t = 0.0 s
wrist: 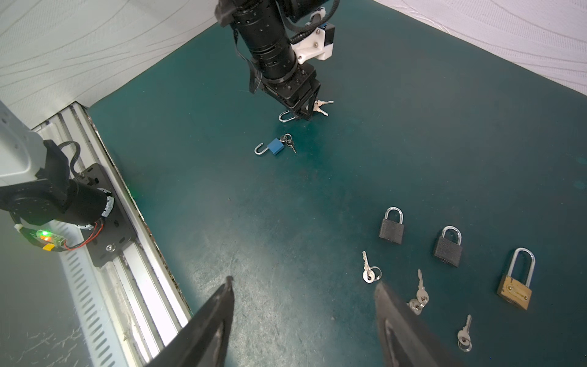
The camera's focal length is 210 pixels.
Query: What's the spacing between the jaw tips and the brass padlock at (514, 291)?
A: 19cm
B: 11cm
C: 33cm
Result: C
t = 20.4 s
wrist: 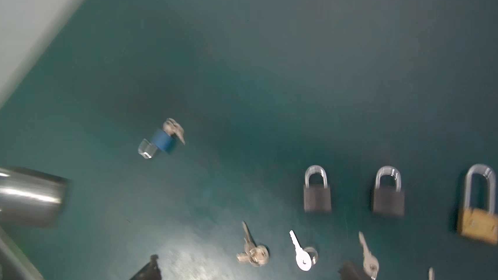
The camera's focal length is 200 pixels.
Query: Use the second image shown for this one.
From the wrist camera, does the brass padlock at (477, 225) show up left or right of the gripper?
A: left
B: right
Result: B
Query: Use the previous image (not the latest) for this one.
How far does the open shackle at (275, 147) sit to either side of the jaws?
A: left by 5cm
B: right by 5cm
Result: A
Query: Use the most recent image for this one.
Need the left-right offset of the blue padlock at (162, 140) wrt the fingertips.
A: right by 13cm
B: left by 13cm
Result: B
